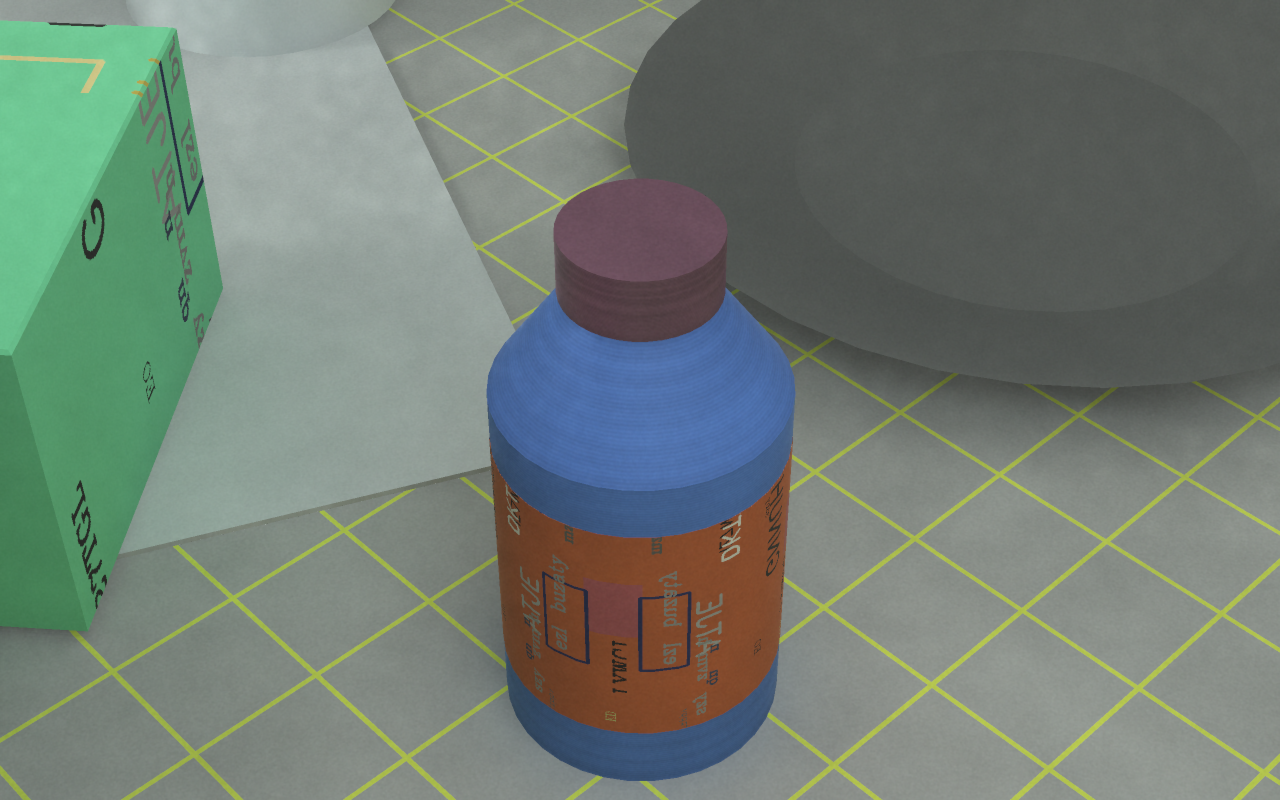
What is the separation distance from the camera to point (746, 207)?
523 mm

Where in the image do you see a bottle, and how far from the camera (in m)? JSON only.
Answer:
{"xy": [641, 492], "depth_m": 0.341}

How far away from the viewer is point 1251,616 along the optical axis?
42.6 centimetres

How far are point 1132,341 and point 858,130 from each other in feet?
0.394

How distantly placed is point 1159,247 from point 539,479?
0.239 metres

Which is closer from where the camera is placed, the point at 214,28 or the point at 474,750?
the point at 474,750

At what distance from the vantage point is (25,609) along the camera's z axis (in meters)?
0.418

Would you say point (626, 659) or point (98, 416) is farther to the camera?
point (98, 416)

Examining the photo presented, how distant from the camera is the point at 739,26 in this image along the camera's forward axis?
58.4cm

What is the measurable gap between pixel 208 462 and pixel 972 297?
19.6cm

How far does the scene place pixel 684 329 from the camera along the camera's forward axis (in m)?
0.337

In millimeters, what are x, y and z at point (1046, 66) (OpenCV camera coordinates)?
(122, -100, 589)

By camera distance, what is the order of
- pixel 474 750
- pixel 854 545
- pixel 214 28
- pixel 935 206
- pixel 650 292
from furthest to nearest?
pixel 214 28, pixel 935 206, pixel 854 545, pixel 474 750, pixel 650 292

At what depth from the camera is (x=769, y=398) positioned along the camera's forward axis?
0.351m

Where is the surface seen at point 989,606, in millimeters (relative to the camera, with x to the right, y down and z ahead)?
(76, 45, 429)

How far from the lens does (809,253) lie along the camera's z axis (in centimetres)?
51.0

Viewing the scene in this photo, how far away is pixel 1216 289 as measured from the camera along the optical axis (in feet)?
1.648

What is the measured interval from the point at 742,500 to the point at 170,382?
0.584 ft
